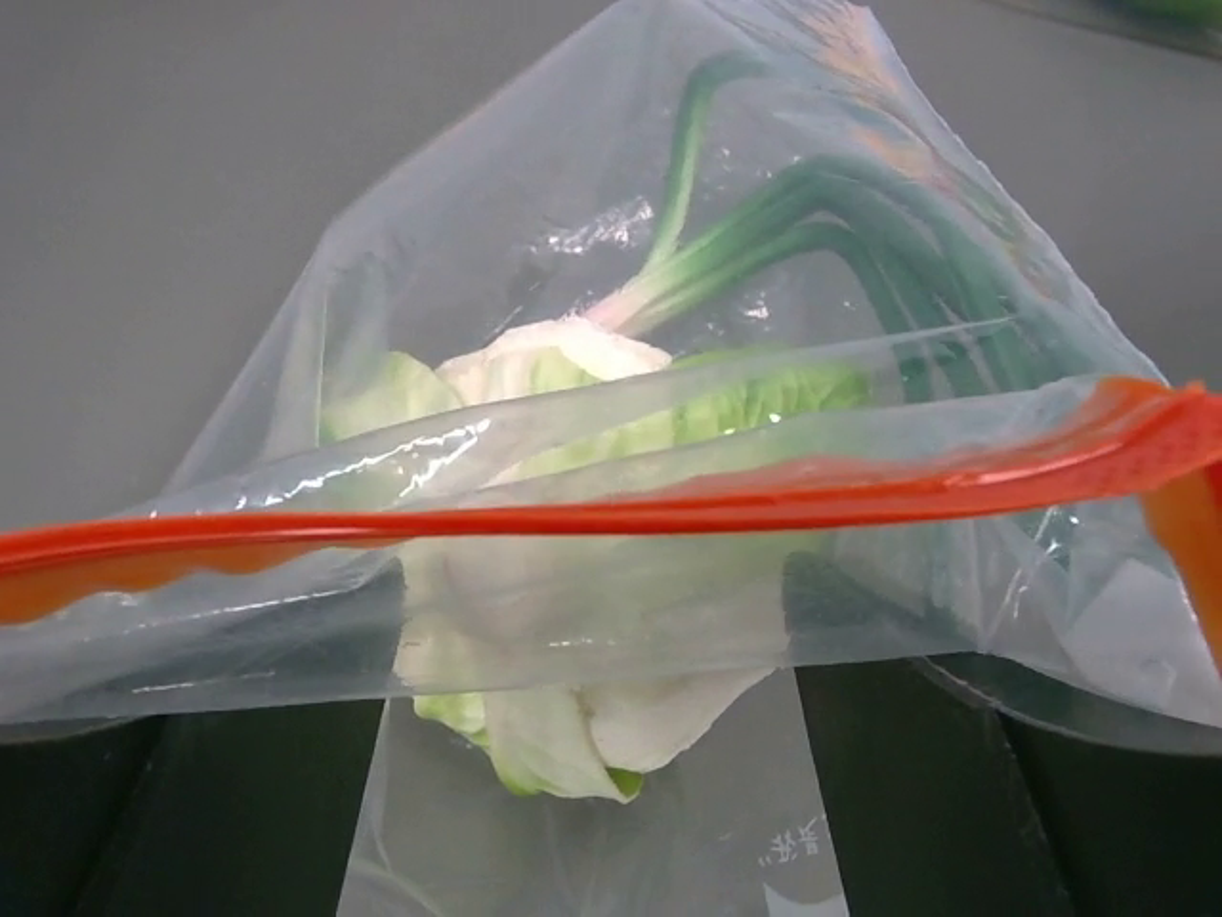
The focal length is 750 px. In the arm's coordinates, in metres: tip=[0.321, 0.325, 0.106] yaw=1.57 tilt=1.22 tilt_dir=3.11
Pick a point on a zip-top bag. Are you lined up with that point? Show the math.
Zip-top bag: at (764, 251)
Spot straight below the gripper: (570, 626)
Gap right in the picture ≈ 0.066 m
Gap up in the picture ≈ 0.131 m
Picture right, in the arm's axes = (cos(yaw), sin(yaw)) = (cos(1.57), sin(1.57)) = (0.001, 1.000)
Picture up, in the arm's axes = (-sin(yaw), cos(yaw)) = (-1.000, 0.001)
Move = gap right × picture right + gap up × picture up = 0.066 × (0.001, 1.000) + 0.131 × (-1.000, 0.001) = (-0.131, 0.066) m
Goal = tip + move = (0.321, 0.325) + (-0.131, 0.066) = (0.190, 0.391) m
Distance to move = √((-0.131)² + 0.066²) = 0.147 m
Lined up (within 0.02 m)? 0.147 ≥ 0.02, so no
